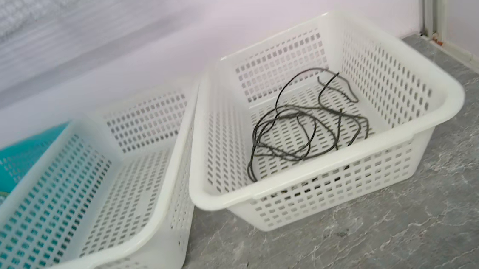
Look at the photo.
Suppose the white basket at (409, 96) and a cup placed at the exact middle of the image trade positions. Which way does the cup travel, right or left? right
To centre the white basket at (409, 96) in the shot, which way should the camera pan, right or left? right
